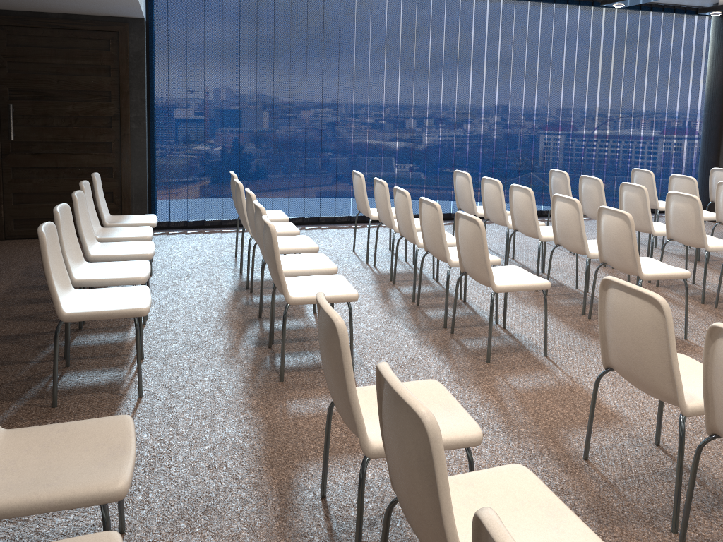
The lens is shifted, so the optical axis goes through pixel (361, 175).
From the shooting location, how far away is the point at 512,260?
6417mm

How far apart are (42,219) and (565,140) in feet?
22.5

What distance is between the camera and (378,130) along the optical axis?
26.4 feet

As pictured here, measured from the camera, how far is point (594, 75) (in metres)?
8.91

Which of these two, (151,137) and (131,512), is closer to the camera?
(131,512)

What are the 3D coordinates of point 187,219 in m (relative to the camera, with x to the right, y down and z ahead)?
(-2.10, 0.53, 7.45)

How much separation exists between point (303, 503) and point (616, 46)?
820cm

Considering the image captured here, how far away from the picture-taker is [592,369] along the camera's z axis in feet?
12.4

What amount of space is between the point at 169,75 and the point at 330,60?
1.95m

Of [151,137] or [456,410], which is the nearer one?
[456,410]

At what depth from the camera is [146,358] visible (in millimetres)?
3763

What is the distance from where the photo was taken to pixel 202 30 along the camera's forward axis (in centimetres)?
730

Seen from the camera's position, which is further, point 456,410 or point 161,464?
point 161,464

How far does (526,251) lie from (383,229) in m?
1.84

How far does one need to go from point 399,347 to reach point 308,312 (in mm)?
905

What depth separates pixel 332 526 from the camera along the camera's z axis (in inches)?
91.0

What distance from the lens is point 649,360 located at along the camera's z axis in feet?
7.82

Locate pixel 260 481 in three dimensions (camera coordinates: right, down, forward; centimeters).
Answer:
(-42, 128, 258)

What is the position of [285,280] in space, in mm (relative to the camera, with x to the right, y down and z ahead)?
(-430, 595, 3502)

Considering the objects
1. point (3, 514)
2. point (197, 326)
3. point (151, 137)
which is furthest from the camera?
point (151, 137)

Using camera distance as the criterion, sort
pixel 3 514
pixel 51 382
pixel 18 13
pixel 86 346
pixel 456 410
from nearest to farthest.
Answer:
pixel 3 514 → pixel 456 410 → pixel 51 382 → pixel 86 346 → pixel 18 13

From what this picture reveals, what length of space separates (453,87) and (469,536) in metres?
7.07

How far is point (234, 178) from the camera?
5842mm
